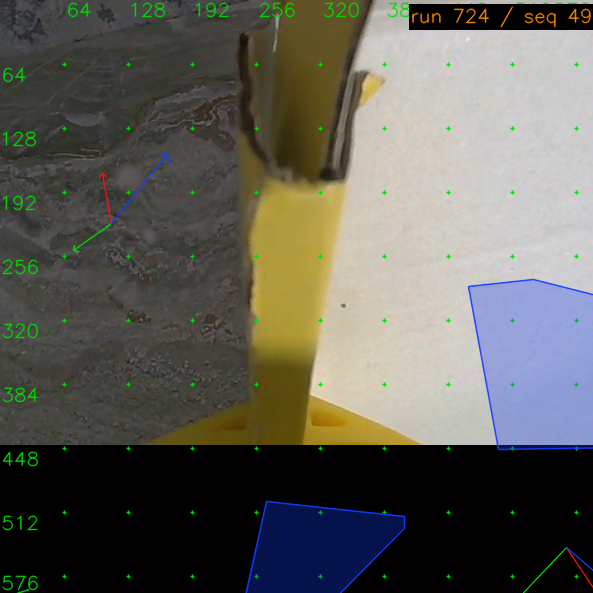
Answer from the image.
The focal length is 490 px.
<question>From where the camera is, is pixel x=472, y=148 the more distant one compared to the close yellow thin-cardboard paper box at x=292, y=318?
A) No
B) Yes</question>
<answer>B)</answer>
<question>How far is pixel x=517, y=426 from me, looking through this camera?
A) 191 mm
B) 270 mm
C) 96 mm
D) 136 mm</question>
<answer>D)</answer>
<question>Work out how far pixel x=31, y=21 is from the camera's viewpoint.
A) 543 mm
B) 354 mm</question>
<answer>B)</answer>
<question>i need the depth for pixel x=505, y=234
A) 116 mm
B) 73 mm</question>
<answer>A)</answer>
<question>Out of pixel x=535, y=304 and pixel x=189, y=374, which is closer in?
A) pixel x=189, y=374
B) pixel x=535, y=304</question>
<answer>B)</answer>
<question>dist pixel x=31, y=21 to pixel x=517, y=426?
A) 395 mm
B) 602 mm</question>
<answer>A)</answer>
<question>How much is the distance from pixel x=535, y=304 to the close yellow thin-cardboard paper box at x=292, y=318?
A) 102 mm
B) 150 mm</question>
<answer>A)</answer>
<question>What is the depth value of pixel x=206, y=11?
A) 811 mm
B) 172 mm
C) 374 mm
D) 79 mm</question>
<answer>C)</answer>
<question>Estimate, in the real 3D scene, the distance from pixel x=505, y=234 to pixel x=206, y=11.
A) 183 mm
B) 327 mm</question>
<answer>B)</answer>
